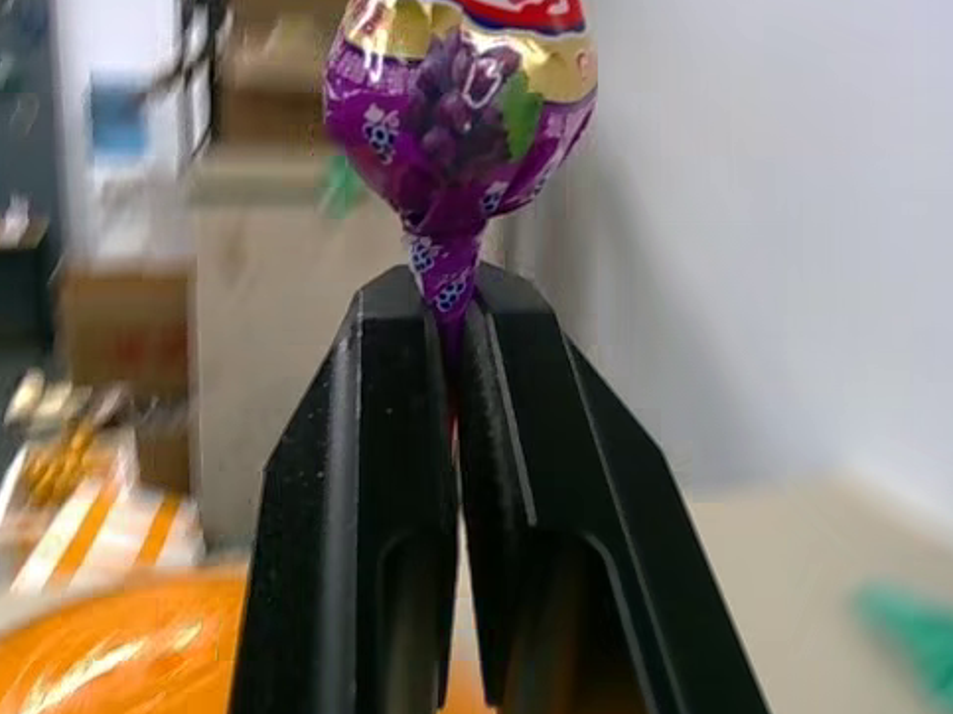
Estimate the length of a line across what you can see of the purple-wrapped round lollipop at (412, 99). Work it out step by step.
True size ~ 2.9 cm
Endpoints: (330, 48), (546, 183)
Size in pixels = sqrt((546 - 330)**2 + (183 - 48)**2) = 255 px
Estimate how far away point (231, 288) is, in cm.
96.9
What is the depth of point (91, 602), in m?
0.22
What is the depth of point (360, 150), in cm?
8.6
